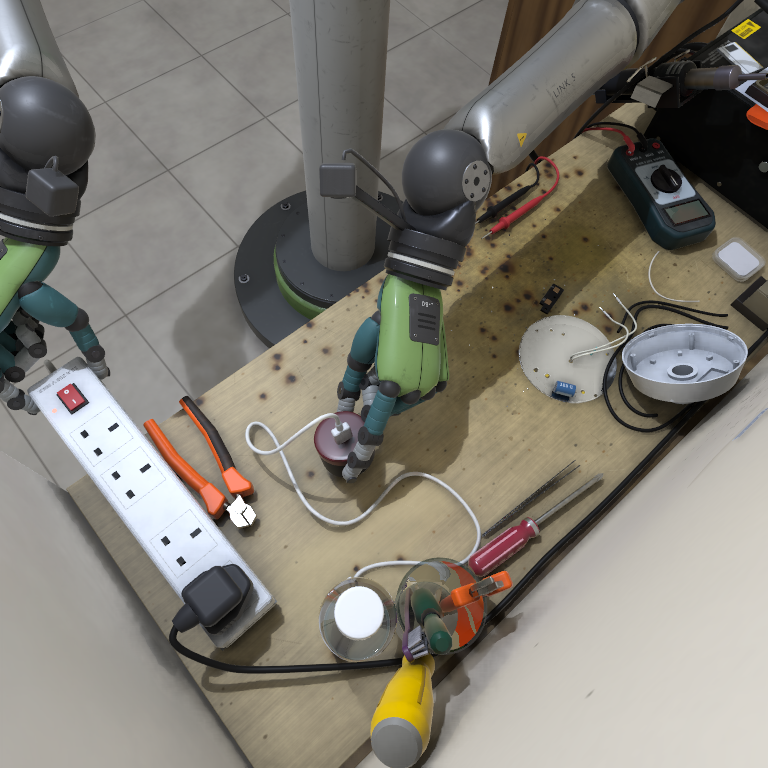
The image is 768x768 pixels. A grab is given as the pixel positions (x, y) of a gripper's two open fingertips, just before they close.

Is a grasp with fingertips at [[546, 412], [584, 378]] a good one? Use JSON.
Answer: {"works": true}

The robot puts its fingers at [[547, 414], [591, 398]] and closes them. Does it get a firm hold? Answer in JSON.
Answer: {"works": false, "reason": "slips"}

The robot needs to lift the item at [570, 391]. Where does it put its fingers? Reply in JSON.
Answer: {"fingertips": [[560, 406], [564, 377]]}

